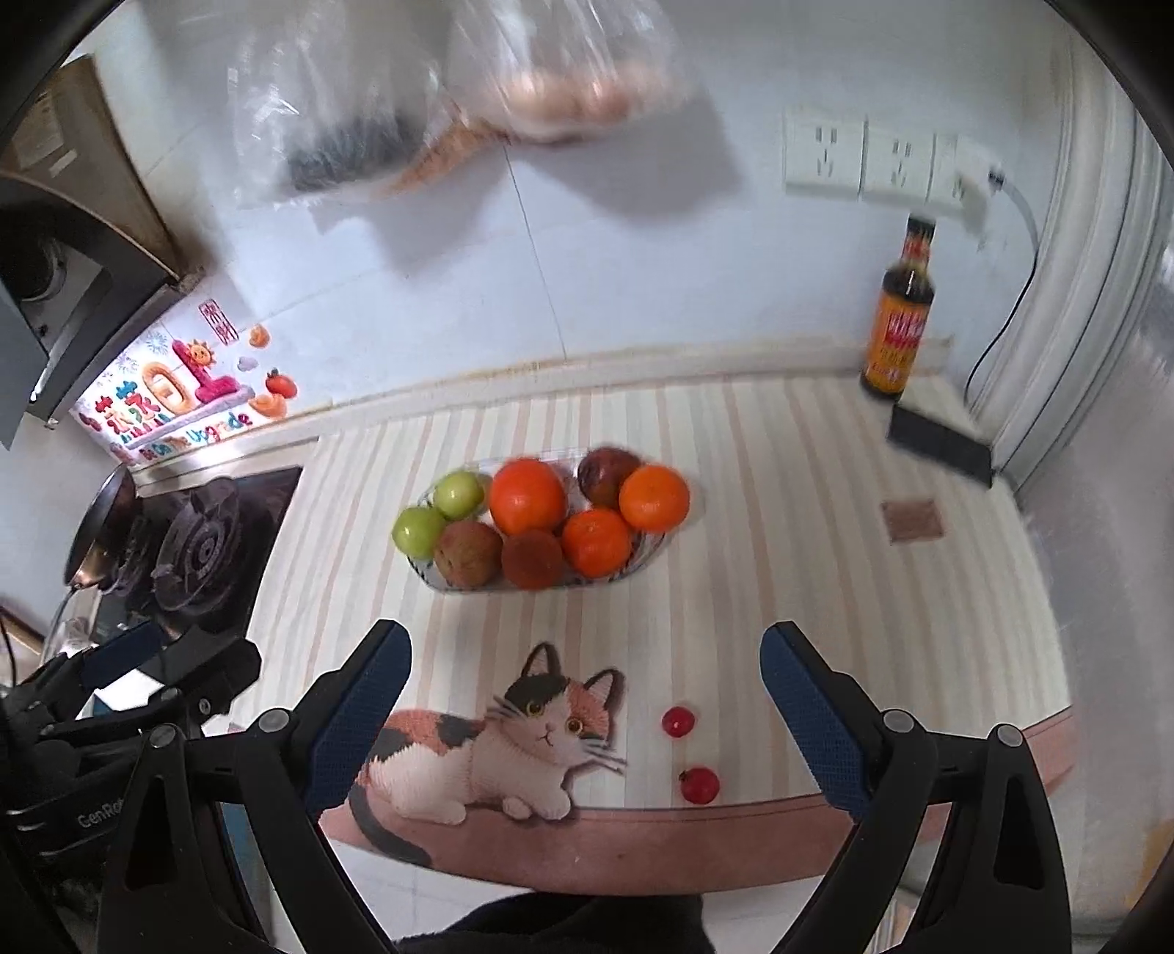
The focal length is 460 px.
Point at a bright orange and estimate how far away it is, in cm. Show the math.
Location: (527, 494)
Opposite edges: (489, 499), (565, 491)
Apparent size = sqrt((565 - 489)**2 + (499 - 491)**2) = 76 px
Real size ~ 7.2 cm
Depth = focal length * real size / apparent size = 460 * 7.2 / 76 = 43.6 cm
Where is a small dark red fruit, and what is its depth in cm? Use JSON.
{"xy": [698, 783], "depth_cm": 29.2}
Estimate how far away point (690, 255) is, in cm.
42.5
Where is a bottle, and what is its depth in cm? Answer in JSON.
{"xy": [907, 296], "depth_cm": 35.9}
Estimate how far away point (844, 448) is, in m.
0.458
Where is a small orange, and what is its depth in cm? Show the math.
Location: (654, 498)
Opposite edges: (619, 499), (690, 499)
Apparent size = 690 - 619 = 71 px
Real size ~ 6.1 cm
Depth = focal length * real size / apparent size = 460 * 6.1 / 71 = 39.5 cm
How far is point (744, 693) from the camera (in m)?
0.344
